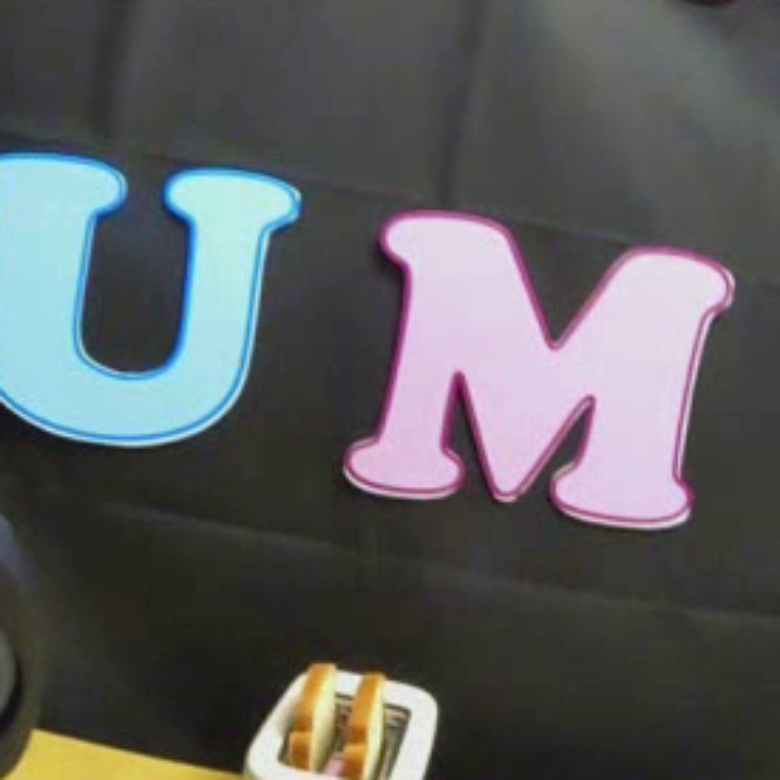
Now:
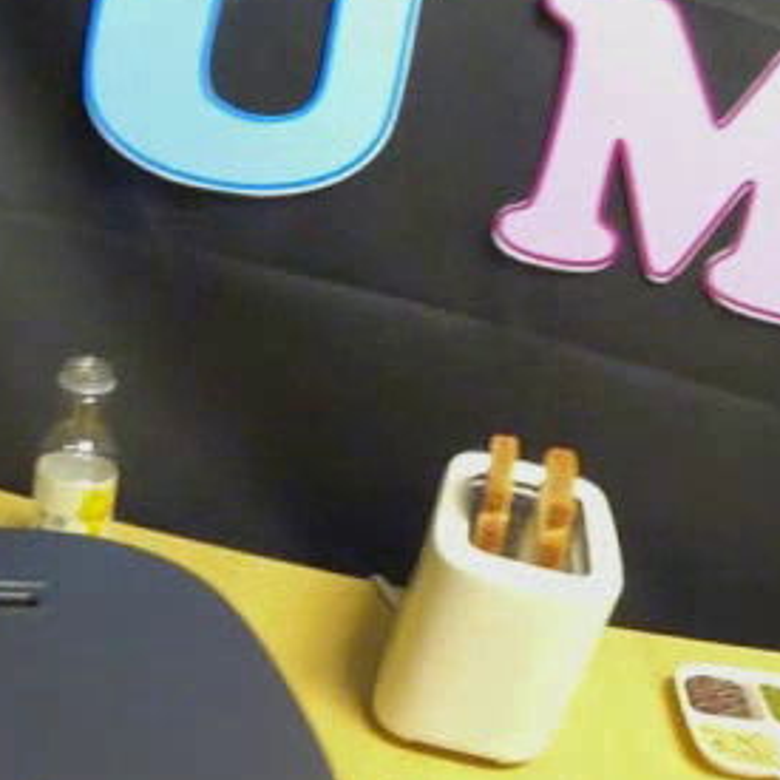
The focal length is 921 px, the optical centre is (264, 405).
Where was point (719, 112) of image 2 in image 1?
[553, 333]
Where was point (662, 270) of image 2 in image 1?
[508, 490]
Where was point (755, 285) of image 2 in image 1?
[602, 494]
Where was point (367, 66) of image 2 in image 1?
[219, 322]
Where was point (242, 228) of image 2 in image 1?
[122, 473]
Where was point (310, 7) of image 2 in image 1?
[168, 266]
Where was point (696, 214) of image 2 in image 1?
[537, 434]
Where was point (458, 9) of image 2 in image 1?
[300, 258]
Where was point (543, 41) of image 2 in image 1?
[381, 281]
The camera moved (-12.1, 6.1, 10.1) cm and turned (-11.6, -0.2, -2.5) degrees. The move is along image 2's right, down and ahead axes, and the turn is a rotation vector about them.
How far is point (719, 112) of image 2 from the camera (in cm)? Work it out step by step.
In image 1: (553, 333)
Lens distortion: too large to triangulate
Estimated depth: about 72.3 cm
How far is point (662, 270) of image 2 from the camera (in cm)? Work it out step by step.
In image 1: (508, 490)
Lens distortion: too large to triangulate
Estimated depth: about 77.4 cm
